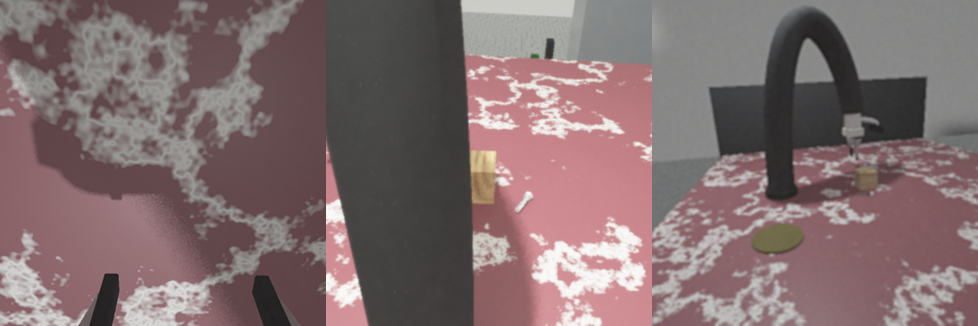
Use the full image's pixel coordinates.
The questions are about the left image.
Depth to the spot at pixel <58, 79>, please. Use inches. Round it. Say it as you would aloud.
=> five inches
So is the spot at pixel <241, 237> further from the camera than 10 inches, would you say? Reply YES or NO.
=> NO
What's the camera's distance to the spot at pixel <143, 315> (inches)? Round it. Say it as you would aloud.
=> seven inches
